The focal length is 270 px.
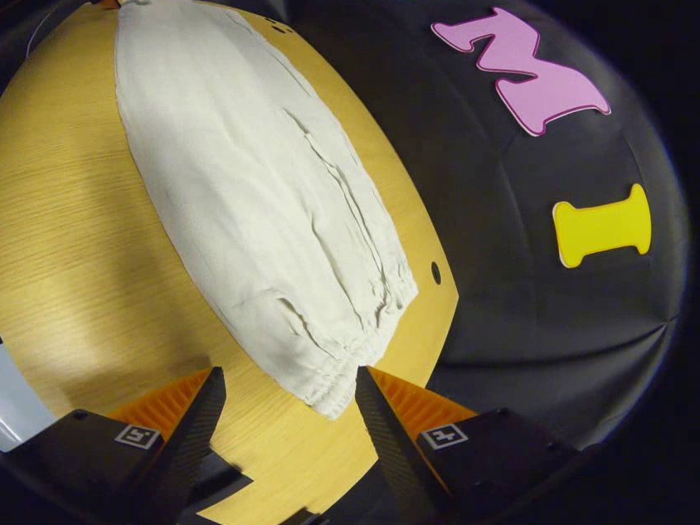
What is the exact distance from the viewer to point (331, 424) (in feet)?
0.73

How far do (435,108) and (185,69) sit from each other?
0.54 meters

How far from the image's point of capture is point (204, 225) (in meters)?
0.17

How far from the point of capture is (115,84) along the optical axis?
0.11m

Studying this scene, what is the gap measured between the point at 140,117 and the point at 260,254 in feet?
0.56

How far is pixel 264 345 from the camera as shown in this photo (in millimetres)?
185

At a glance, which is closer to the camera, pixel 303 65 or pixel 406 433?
pixel 406 433

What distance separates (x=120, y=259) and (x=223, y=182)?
0.11m

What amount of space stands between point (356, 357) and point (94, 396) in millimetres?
234

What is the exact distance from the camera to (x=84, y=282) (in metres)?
0.09

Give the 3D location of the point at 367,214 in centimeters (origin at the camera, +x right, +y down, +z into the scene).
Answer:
(2.6, -7.6, 37.2)

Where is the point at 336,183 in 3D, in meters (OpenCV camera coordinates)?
(-0.015, -0.116, 0.333)

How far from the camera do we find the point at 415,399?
0.11m

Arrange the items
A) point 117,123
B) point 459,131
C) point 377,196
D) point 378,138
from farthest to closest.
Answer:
point 378,138
point 459,131
point 377,196
point 117,123

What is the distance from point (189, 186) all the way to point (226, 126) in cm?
9.4

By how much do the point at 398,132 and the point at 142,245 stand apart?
0.66 meters

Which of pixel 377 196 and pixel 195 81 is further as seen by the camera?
pixel 377 196

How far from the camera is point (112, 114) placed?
0.375ft

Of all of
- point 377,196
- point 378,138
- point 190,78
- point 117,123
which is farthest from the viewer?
point 378,138

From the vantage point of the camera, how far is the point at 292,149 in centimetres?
27.3

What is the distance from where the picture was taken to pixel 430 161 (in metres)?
0.60

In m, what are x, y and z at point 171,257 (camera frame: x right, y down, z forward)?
(-0.118, -0.003, 0.149)

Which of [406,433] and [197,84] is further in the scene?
[197,84]
